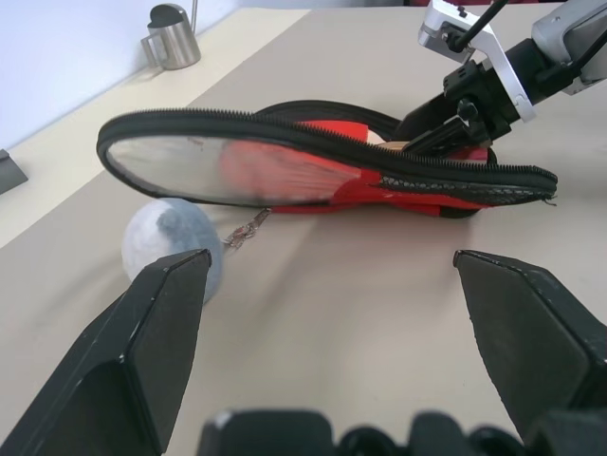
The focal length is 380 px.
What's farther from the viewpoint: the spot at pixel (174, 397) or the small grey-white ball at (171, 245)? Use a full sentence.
Ranking the spot at pixel (174, 397) and the small grey-white ball at (171, 245) by depth, the farther comes out as the small grey-white ball at (171, 245).
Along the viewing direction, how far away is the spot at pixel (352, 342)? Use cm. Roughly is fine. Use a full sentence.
From where the picture was taken, the spot at pixel (352, 342) is about 25 cm away.
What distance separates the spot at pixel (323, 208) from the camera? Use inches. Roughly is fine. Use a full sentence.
The estimated depth of the spot at pixel (323, 208) from the camera is 13 in.
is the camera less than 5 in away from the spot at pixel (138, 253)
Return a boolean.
False
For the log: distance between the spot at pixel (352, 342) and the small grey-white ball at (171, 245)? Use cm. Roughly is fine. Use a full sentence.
The spot at pixel (352, 342) and the small grey-white ball at (171, 245) sit about 14 cm from each other.
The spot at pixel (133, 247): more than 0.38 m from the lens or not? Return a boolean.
False
